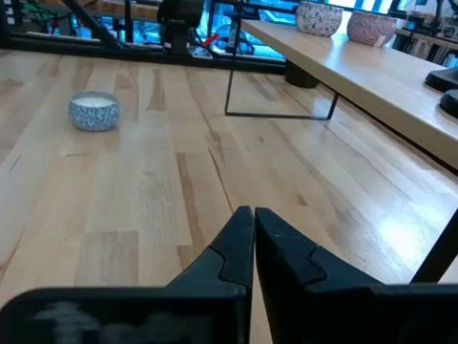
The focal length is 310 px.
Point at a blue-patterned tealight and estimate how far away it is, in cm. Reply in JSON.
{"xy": [93, 104], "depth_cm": 38.8}
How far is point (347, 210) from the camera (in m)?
0.33
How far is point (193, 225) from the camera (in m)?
0.28
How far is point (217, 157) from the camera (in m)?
0.39
